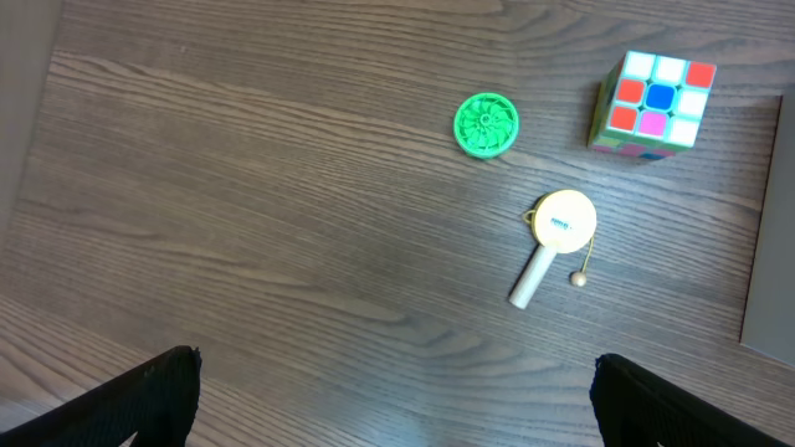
Input: In the camera image, if the gripper moves a little to the right, is it moving toward or away from the green disc?
Output: toward
Input: After mirroring the image horizontally, which of the two has the smaller x coordinate, the colour cube located at (655, 86) or the green disc?
Output: the colour cube
Input: Does the right half of the photo contain less or more of the colour cube located at (655, 86) than the left half?
Output: more
